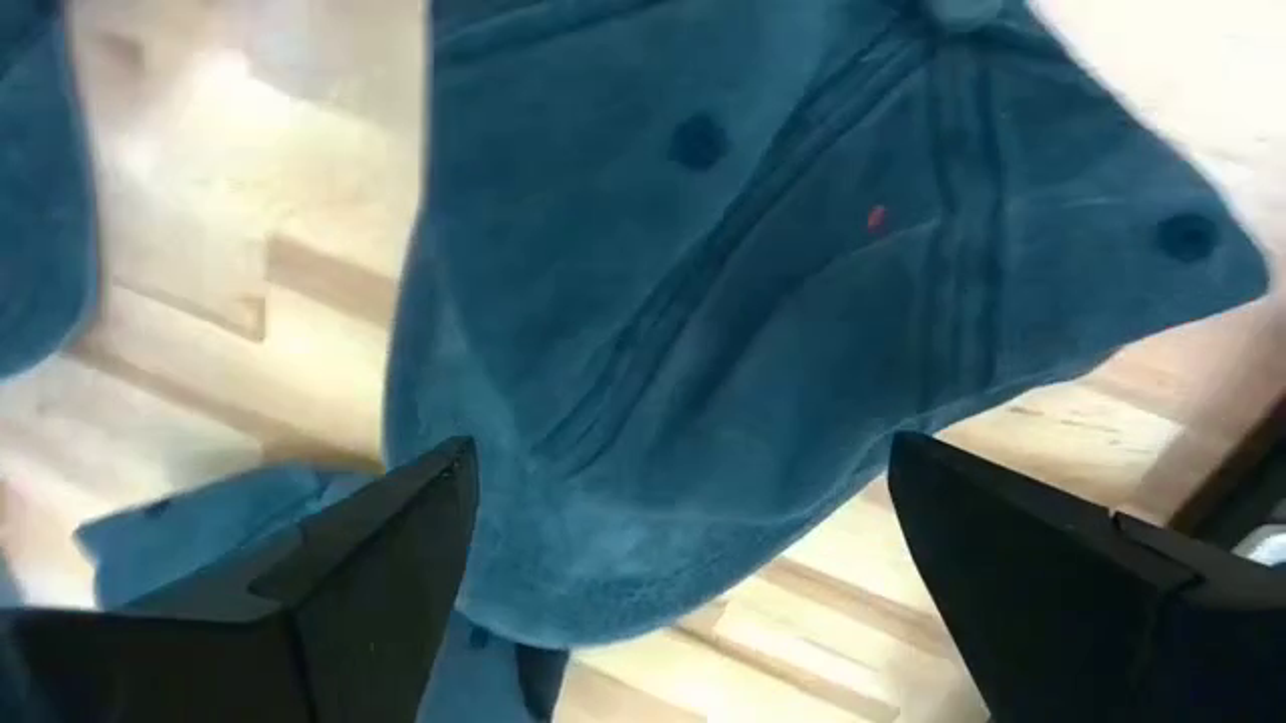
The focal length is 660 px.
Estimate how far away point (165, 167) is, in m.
0.22
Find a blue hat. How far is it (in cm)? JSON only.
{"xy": [810, 219], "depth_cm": 15.9}
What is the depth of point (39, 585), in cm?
33.9
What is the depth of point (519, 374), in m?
0.18
